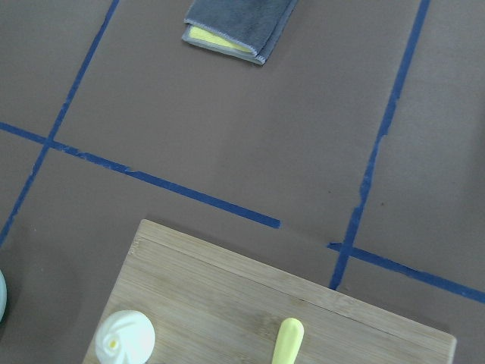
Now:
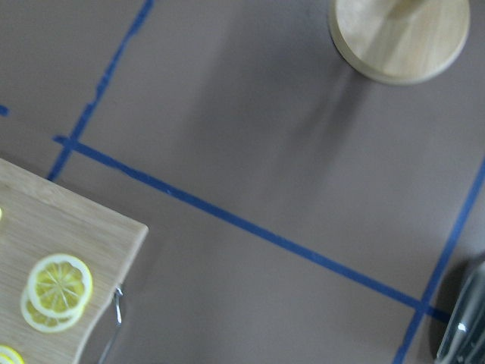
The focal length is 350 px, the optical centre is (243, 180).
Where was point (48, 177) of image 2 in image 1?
[331, 286]
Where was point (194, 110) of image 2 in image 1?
[470, 198]
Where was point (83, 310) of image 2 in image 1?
out of view
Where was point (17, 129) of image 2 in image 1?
[292, 242]
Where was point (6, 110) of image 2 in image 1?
[278, 222]
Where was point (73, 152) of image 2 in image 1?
[350, 258]
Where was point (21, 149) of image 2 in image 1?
[299, 261]
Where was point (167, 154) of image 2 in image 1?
[452, 249]
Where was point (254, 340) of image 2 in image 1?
out of view
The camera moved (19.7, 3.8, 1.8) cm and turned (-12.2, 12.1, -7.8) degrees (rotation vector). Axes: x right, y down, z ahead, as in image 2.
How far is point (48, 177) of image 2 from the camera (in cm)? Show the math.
Match in image 1: (331, 286)
Lens distortion: small
Without the rotation = (331, 286) rotated by (12.2, -12.1, 7.8) degrees = (244, 212)
Shift in x = 244 − 48 = 196 px
Pixels from centre = 244 − 243 = 1 px
Depth = (focal length × move right − pixels from centre × move ahead) ÷ shift = (350 × 19.7 − 1 × 1.8) ÷ 196 = (6895 − 1.8) ÷ 196 = 6893.2 ÷ 196 = 35.2 cm
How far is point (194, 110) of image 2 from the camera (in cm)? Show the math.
Match in image 1: (470, 198)
Lens distortion: small
Without the rotation = (470, 198) rotated by (12.2, -12.1, 7.8) degrees = (378, 148)
Shift in x = 378 − 194 = 184 px
Pixels from centre = 378 − 243 = 135 px
Depth = (focal length × move right − pixels from centre × move ahead) ÷ shift = (350 × 19.7 − 135 × 1.8) ÷ 184 = (6895 − 243) ÷ 184 = 6652 ÷ 184 = 36.2 cm
